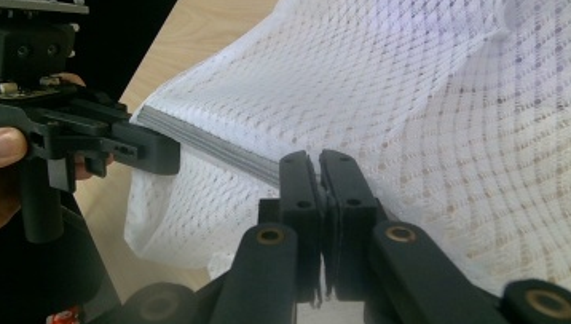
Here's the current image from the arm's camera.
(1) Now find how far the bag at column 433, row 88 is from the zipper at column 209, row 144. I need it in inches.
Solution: 4.0
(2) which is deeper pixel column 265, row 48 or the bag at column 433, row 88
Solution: pixel column 265, row 48
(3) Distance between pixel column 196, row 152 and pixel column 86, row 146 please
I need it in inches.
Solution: 2.2
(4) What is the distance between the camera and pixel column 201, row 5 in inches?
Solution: 15.3
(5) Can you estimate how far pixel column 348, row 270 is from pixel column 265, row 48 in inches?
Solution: 6.3
